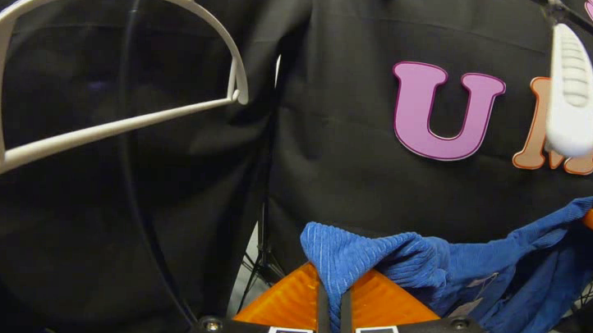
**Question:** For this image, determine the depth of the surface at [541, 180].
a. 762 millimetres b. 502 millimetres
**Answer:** b

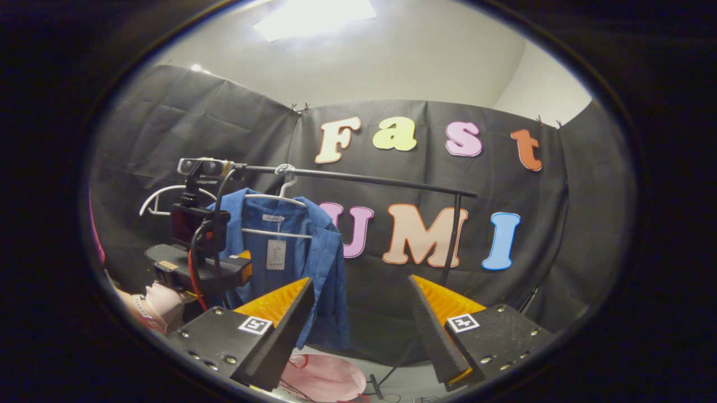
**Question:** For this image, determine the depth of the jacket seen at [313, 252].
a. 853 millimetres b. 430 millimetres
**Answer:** b

